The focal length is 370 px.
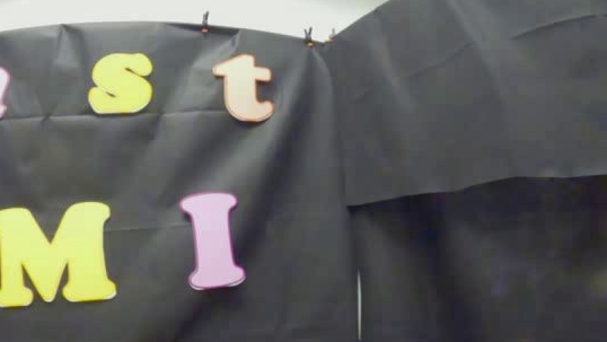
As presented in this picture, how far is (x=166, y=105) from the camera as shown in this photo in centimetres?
112.9

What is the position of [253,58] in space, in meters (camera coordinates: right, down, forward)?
(-0.171, -0.512, 1.360)

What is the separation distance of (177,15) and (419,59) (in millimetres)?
933

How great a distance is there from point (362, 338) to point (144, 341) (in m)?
0.71

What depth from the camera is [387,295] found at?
3.457 feet

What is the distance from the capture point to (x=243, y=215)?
109.0 centimetres

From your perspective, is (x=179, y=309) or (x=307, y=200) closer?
(x=179, y=309)

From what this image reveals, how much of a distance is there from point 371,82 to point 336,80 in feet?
0.65

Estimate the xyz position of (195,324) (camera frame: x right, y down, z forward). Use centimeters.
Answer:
(-30.3, 49.2, 91.3)

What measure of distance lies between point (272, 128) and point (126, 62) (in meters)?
0.57

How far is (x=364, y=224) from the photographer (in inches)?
47.16

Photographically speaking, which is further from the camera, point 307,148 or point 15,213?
point 307,148

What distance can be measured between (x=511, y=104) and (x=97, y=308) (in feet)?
4.17

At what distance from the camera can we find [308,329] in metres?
1.04

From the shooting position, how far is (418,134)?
3.476 feet

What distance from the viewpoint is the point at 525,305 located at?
69.1 cm

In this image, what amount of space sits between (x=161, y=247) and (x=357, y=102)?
34.54 inches

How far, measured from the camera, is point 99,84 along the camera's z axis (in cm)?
103.5

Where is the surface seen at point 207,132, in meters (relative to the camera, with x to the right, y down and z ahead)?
(-0.305, -0.150, 1.154)

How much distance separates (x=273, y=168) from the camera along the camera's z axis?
119.1 cm

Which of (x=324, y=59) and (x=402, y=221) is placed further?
(x=324, y=59)

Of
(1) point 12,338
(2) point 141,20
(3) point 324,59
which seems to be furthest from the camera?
(3) point 324,59

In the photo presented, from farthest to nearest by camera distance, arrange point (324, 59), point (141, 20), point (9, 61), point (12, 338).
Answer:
1. point (324, 59)
2. point (141, 20)
3. point (9, 61)
4. point (12, 338)
